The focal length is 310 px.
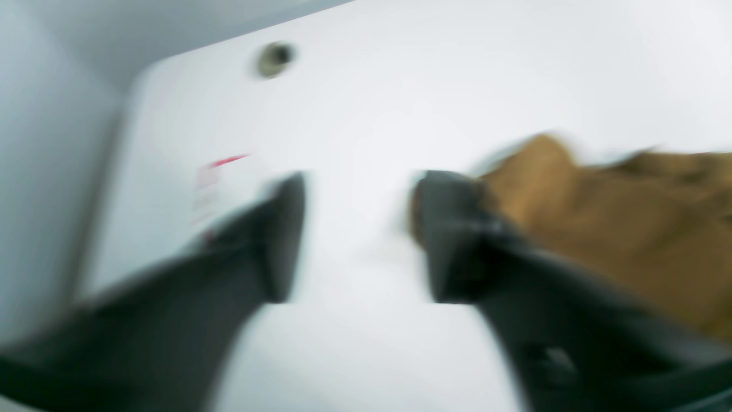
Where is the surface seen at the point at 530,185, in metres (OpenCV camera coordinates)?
(0.137, -0.021, 0.267)

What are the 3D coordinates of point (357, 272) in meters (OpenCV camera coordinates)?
(-0.014, 0.061, 0.300)

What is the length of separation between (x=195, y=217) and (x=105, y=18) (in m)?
0.423

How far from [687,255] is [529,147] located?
14.0 cm

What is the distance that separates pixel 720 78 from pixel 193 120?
59.9 cm

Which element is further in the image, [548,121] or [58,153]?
[58,153]

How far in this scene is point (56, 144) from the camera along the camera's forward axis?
53.4cm

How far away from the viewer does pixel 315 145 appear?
14.58 inches

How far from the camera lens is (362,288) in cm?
29.3

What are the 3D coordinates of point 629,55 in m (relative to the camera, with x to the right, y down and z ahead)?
(0.261, -0.156, 0.310)

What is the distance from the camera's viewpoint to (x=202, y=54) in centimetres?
50.0

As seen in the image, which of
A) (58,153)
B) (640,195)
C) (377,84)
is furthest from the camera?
(58,153)

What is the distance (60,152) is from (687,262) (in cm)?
85.4

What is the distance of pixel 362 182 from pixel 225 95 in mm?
265

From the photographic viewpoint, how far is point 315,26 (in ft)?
1.490

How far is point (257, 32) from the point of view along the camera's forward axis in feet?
1.591

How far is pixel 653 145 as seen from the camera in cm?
27.4

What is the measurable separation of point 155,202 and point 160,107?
0.561ft

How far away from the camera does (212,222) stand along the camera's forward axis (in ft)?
1.186

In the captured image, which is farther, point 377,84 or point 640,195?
point 377,84

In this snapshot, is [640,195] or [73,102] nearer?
[640,195]

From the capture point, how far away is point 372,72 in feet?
1.285

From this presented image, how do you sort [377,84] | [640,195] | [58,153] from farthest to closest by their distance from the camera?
[58,153]
[377,84]
[640,195]
